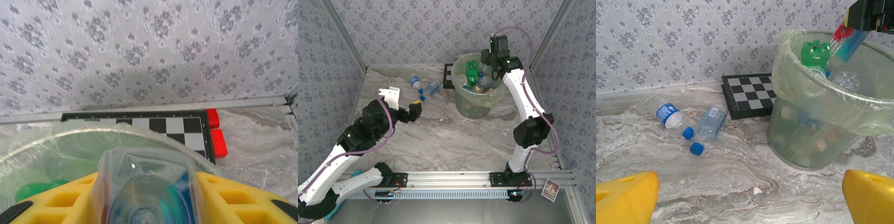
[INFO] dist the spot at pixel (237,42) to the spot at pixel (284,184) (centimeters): 31.1
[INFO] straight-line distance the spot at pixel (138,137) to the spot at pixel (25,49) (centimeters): 33.1
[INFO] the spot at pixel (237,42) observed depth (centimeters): 35.3
